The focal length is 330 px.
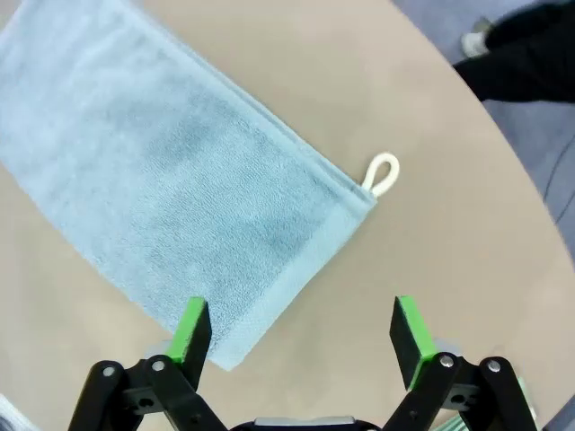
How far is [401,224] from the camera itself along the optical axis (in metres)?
0.23

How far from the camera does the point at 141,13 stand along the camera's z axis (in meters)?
0.19

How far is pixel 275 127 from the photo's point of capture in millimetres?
212

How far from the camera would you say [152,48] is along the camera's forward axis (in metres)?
0.20

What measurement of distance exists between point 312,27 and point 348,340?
0.775ft

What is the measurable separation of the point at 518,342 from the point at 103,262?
1.277 ft

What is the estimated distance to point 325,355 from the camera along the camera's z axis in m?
0.24

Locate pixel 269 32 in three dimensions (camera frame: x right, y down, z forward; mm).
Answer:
(-13, -130, 200)

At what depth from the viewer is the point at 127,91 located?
20.3 centimetres

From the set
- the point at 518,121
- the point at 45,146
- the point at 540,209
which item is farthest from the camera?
the point at 518,121

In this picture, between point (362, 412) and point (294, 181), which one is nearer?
point (294, 181)

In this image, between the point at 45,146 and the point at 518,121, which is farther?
the point at 518,121

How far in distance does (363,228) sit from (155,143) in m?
0.16

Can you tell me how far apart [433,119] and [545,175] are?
4.423 feet

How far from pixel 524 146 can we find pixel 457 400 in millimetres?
1394

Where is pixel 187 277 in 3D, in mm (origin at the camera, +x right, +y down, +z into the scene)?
(-75, 42, 229)

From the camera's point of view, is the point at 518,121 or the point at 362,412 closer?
the point at 362,412

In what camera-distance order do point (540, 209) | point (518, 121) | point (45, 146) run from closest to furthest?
point (45, 146) < point (540, 209) < point (518, 121)

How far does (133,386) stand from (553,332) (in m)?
0.39

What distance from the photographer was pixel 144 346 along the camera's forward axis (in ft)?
0.79

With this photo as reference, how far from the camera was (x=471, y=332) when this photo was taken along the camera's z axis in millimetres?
249

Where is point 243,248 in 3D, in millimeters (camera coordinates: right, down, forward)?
(-32, 19, 227)

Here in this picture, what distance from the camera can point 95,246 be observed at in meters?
0.22
